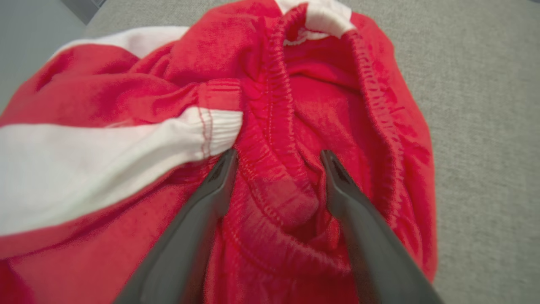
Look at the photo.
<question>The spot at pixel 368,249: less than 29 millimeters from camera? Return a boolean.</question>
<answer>false</answer>
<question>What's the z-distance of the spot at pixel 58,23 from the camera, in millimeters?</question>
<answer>The distance from the camera to the spot at pixel 58,23 is 366 millimeters.</answer>
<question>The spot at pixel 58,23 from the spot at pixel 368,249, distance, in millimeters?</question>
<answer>The straight-line distance between the spot at pixel 58,23 and the spot at pixel 368,249 is 592 millimeters.</answer>
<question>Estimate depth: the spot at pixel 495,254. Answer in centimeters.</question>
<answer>The spot at pixel 495,254 lies at roughly 8.1 centimeters from the camera.</answer>
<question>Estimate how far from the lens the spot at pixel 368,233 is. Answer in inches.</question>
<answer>The estimated depth of the spot at pixel 368,233 from the camera is 2.5 inches.</answer>
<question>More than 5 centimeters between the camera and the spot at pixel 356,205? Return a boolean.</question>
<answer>true</answer>
